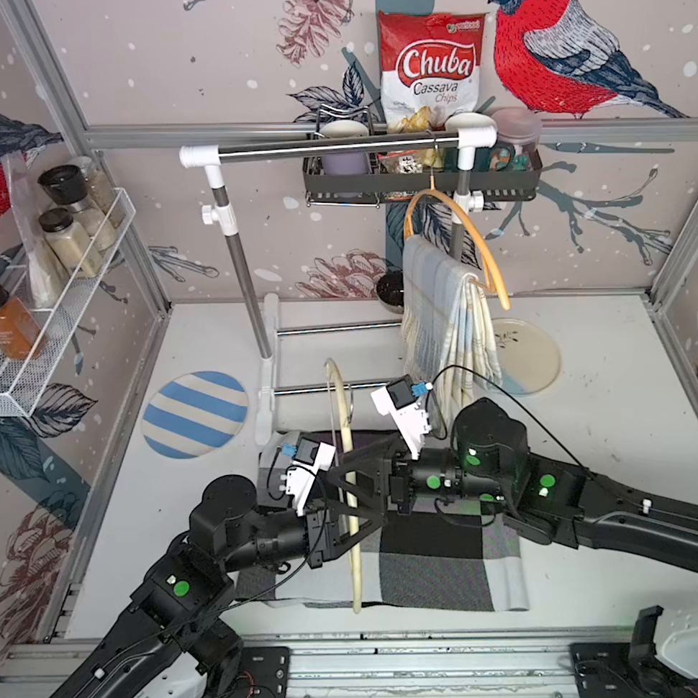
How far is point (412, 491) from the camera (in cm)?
60.1
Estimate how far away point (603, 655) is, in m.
0.768
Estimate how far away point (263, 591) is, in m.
0.804
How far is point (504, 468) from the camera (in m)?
0.535
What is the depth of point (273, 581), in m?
0.822
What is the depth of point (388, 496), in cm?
57.9
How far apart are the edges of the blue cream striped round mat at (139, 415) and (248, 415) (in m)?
0.214
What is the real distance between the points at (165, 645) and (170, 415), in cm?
58.2
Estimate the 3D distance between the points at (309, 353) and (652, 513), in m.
0.779
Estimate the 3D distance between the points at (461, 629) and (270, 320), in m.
0.704
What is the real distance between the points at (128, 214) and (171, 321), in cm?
32.8
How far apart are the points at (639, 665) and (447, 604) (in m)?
0.267
